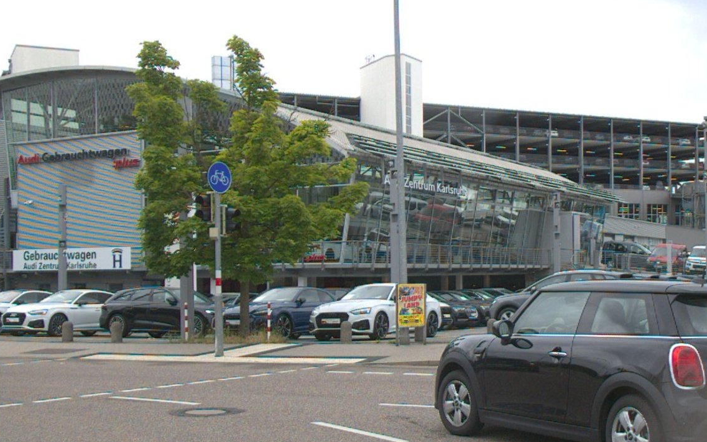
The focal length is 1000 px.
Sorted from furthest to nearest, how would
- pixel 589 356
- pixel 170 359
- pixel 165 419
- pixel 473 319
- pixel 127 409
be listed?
pixel 473 319, pixel 170 359, pixel 127 409, pixel 165 419, pixel 589 356

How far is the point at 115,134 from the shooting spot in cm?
5073

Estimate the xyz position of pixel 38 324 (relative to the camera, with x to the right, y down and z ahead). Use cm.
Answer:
(-902, 285, 2940)

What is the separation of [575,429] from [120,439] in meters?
4.23

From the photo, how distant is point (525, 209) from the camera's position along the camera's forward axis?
60297 mm

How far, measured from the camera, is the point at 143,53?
23.2m

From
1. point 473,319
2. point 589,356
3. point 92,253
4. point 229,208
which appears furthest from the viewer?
point 92,253

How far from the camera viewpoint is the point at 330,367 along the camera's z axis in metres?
17.8

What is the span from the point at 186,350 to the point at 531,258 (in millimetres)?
44448

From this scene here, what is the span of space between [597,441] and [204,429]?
4207 mm

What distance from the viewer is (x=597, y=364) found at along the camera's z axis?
7.80 m

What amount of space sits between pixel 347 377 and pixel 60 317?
16536 mm

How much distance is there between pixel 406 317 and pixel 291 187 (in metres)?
4.62

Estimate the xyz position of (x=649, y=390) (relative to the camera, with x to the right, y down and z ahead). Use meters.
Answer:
(2.13, 1.16, 7.07)

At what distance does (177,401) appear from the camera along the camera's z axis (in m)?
12.5

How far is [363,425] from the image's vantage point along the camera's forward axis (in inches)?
401

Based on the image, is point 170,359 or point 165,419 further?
point 170,359

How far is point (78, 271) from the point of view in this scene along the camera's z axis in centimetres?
5012

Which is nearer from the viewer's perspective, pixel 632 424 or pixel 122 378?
pixel 632 424

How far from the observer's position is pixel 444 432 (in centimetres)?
961

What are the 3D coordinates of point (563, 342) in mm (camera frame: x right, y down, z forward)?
(1726, 949, 8142)

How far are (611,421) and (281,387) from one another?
7217mm

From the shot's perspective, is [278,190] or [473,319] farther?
[473,319]
